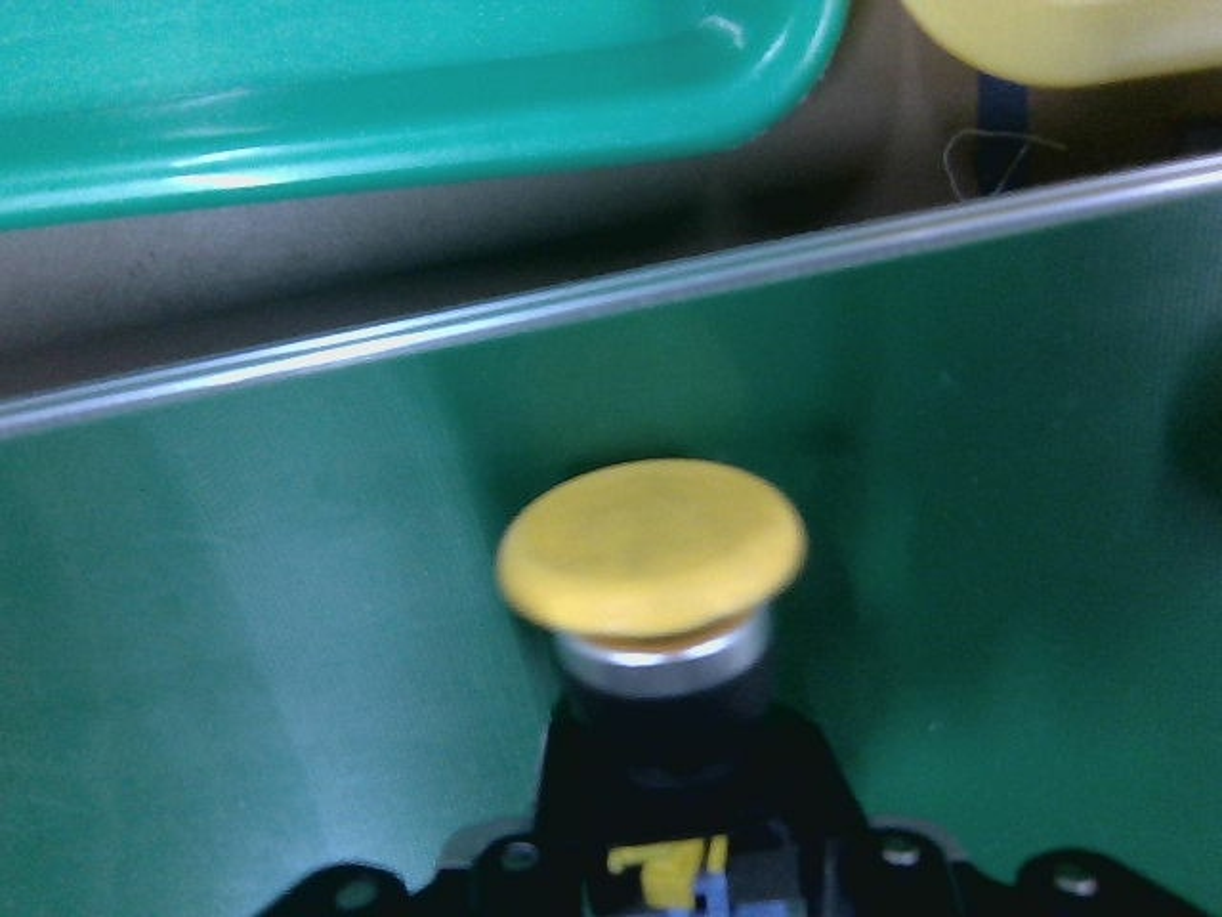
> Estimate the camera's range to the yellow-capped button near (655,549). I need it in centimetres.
11.6 cm
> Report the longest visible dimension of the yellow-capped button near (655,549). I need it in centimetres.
4.1 cm
